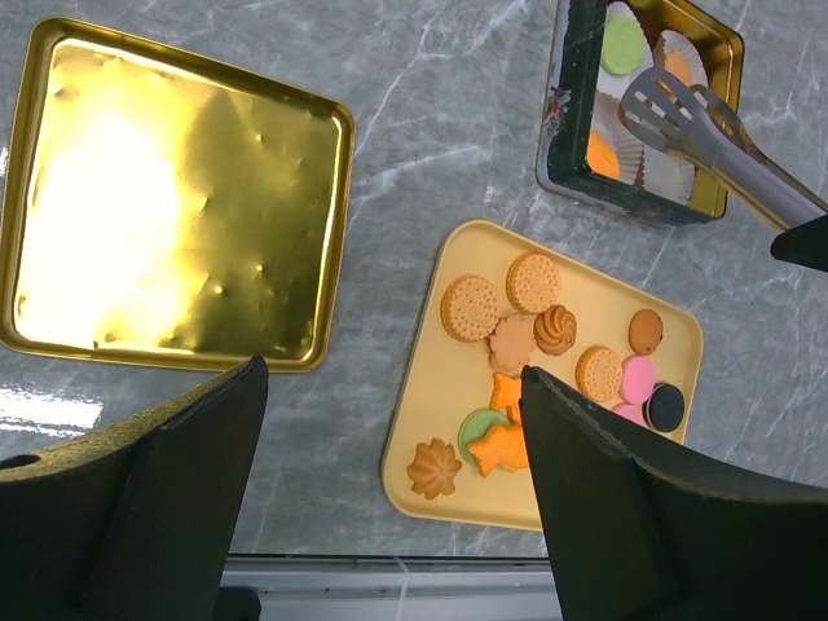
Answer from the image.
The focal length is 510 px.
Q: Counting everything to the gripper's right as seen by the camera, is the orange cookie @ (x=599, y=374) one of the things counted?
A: yes
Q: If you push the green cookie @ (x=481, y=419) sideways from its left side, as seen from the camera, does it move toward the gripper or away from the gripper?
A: away from the gripper
